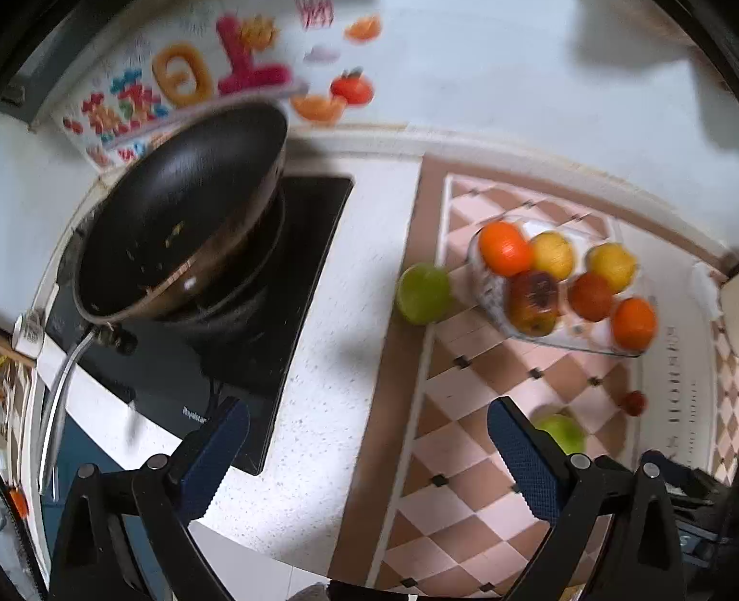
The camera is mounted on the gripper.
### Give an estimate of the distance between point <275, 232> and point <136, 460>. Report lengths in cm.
About 36.4 centimeters, straight-line.

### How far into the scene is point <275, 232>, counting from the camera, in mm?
It's 304 millimeters away.

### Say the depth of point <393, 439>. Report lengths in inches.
10.2 inches, roughly.

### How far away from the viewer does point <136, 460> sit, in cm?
Looks like 26.2 centimeters.

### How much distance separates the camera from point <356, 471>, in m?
Approximately 0.249 meters.

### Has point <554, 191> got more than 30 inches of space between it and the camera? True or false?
False

